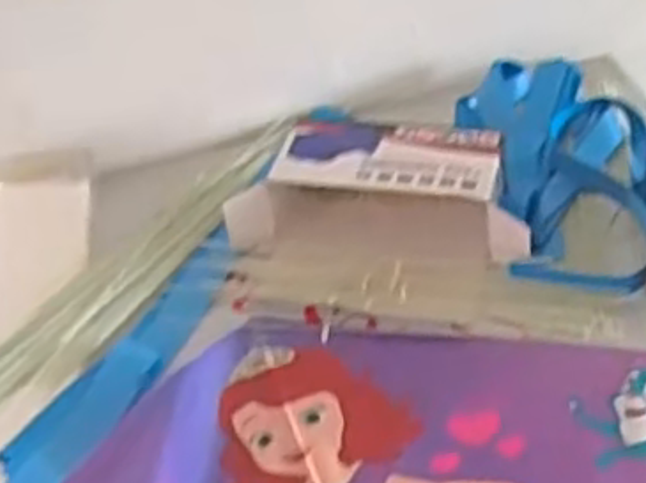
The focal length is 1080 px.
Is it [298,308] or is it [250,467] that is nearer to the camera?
[250,467]

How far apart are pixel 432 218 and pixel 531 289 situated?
0.12 metres

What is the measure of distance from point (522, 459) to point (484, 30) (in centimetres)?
58.0

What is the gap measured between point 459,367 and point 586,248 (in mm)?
175

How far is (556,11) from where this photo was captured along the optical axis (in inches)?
48.38

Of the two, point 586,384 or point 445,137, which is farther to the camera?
point 445,137

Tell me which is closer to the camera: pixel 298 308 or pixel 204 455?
pixel 204 455

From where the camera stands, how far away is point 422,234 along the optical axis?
3.274ft

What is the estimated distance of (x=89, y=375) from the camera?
918 millimetres

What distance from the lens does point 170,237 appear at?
1032 millimetres

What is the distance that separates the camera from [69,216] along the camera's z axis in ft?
3.54

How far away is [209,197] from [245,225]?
8.0 cm

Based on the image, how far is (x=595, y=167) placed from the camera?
1.04 metres

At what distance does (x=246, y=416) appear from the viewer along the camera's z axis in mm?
892

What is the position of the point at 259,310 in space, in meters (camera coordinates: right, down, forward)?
(-0.057, 0.062, 0.982)

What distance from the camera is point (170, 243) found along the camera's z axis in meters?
1.03

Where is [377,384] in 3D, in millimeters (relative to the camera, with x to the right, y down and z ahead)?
(46, 118, 897)

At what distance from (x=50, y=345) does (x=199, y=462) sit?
0.18 metres

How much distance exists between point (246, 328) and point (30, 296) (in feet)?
0.68

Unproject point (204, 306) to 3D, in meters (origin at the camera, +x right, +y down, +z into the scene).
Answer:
(-0.105, 0.058, 0.974)

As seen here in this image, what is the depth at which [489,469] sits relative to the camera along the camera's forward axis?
82.6 centimetres
